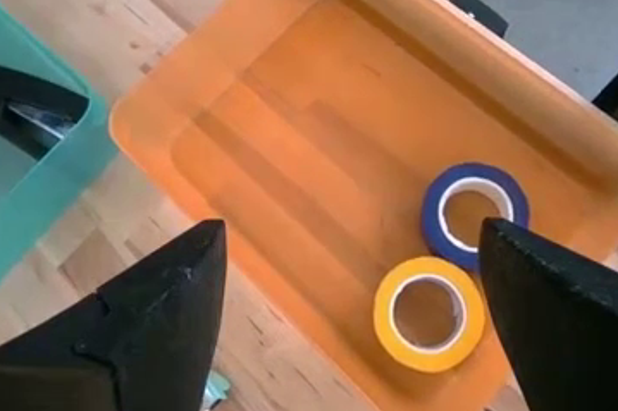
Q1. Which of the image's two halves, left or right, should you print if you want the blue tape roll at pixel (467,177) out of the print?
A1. Left

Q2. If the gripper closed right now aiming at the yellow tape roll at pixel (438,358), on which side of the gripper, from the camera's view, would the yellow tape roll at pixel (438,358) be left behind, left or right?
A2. Right

